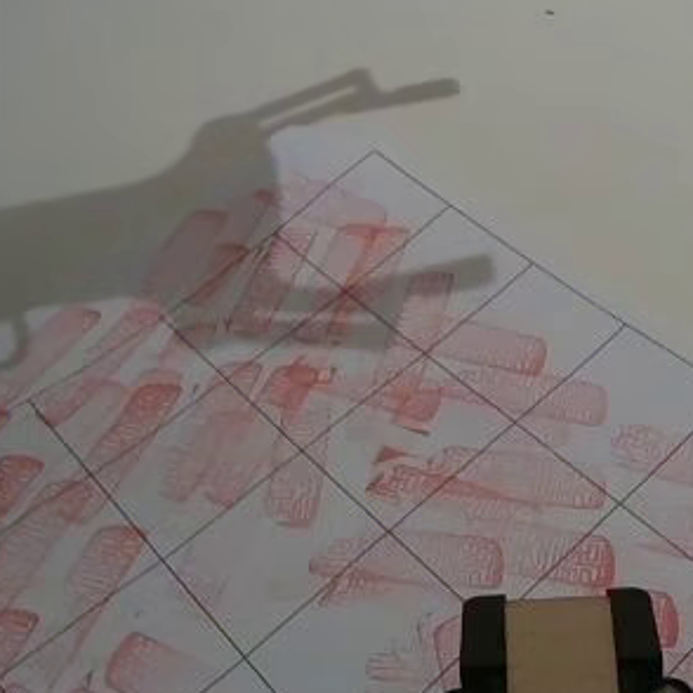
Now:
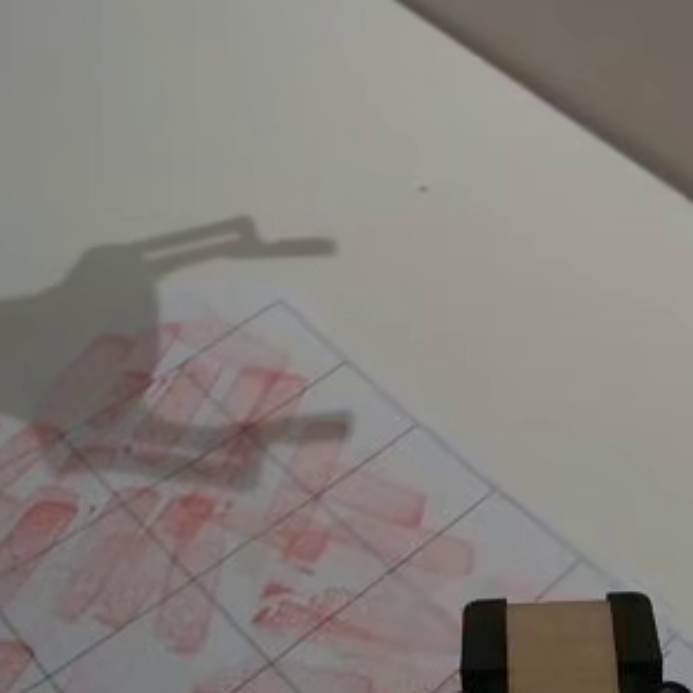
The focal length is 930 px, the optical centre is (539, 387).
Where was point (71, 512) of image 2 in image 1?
[176, 393]
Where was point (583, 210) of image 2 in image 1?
out of view
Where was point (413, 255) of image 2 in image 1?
[516, 86]
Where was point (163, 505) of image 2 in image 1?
[267, 377]
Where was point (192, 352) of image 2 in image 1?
[286, 216]
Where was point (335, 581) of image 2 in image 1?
[453, 439]
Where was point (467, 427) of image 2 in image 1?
[590, 262]
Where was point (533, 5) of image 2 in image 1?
out of view
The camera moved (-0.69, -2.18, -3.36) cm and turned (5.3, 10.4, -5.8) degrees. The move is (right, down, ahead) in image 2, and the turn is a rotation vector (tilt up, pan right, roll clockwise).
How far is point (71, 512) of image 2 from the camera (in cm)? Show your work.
Same point in image 1: (176, 393)
Lens distortion: small
Corrected for the turn = (176, 393) rotated by (-5.3, -10.4, 5.8) degrees = (-40, 435)
Shift in x = -40 − 71 = -111 px
Pixels from centre = -40 − 539 = -579 px
Depth = (focal length × move right − pixels from centre × move ahead) / shift = (930 × (-0.69) − (-579) × (-3.36)) / (-111) = (-641.7 − 1945.44) / (-111) = -2587.14 / (-111) = 23.3 cm
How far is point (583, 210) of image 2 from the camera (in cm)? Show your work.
Same point in image 1: out of view, so can't triangulate
Depth ≈ 32.4 cm
